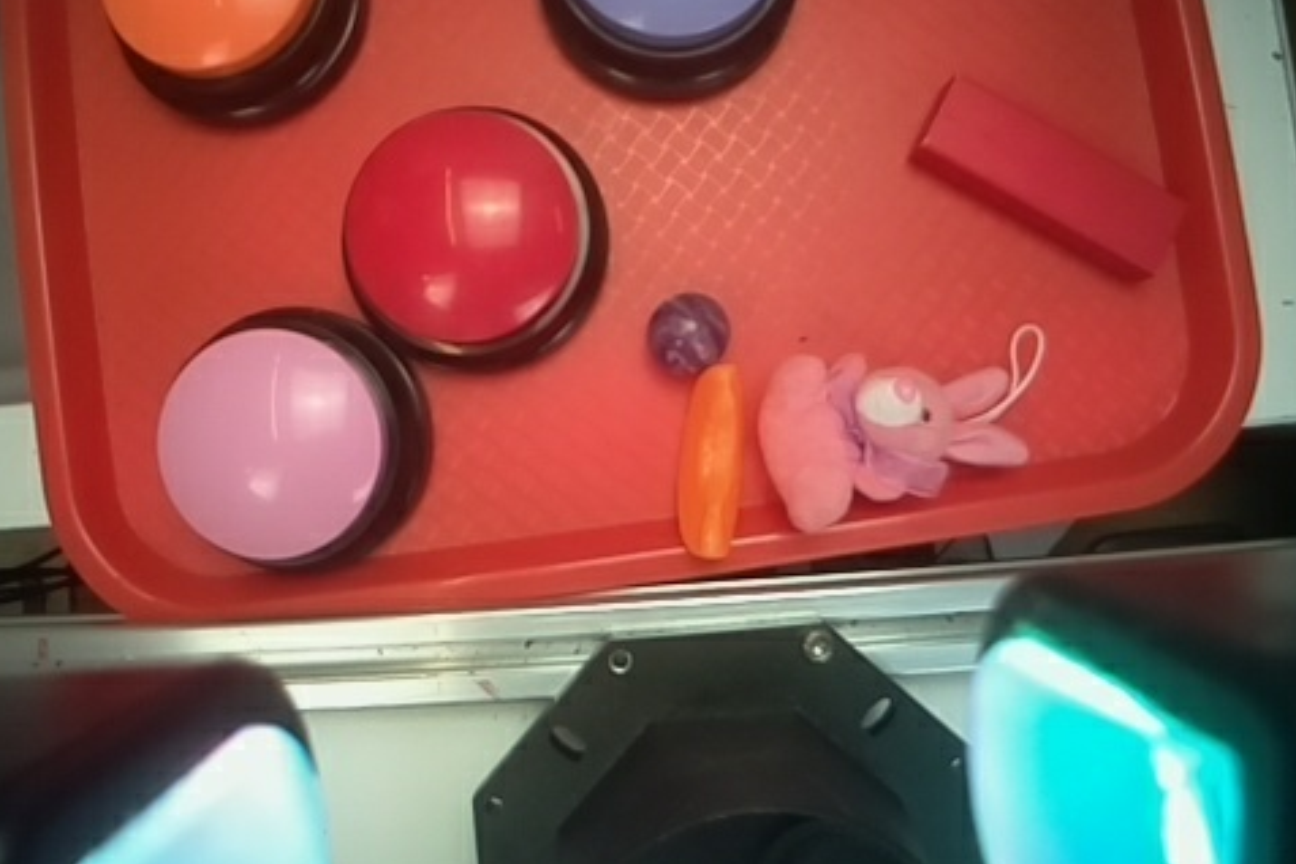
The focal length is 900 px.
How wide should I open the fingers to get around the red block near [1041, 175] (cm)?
3.3 cm or so.
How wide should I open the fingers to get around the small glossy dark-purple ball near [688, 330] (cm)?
2.5 cm or so.
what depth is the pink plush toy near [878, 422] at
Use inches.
Estimated at 10.7 in.
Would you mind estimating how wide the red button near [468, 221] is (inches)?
Roughly 3.0 in.
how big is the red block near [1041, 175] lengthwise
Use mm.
That's around 92 mm.
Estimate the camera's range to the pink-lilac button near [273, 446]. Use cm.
Roughly 26.3 cm from the viewpoint.
